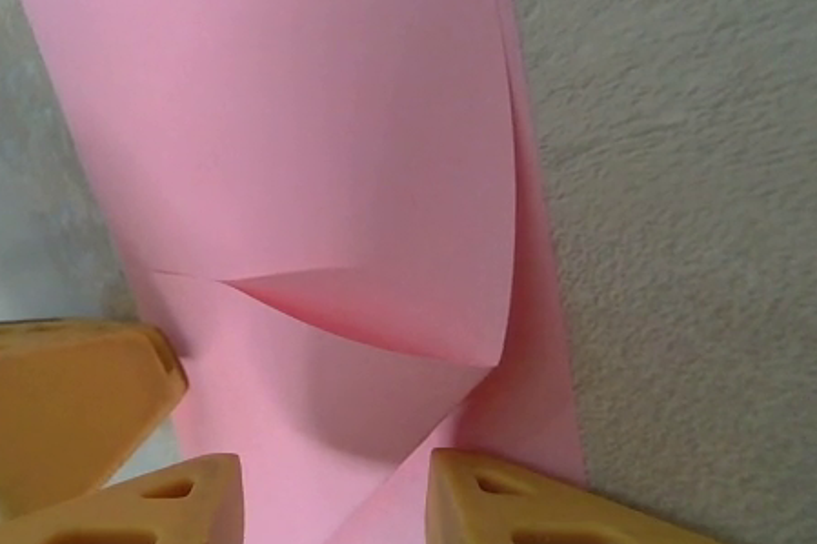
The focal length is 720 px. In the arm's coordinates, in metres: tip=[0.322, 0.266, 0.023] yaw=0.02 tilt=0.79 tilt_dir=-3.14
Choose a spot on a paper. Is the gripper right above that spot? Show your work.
Paper: at (282, 66)
Spot straight below the gripper: (395, 440)
Error right in the image ≈ -0.019 m
Error up in the image ≈ 0.050 m
Image right, in the arm's axes = (cos(yaw), sin(yaw)) = (cos(0.02), sin(0.02)) = (1.000, 0.020)
Image up, in the arm's axes = (-sin(yaw), cos(yaw)) = (-0.020, 1.000)
Move = error right × image right + error up × image up = -0.019 × (1.000, 0.020) + 0.050 × (-0.020, 1.000) = (-0.020, 0.050) m
Goal = tip + move = (0.322, 0.266) + (-0.020, 0.050) = (0.302, 0.316) m
Length of the move = √((-0.020)² + 0.050²) = 0.054 m
Lined up (within 0.02 m)? 0.054 ≥ 0.02, so no
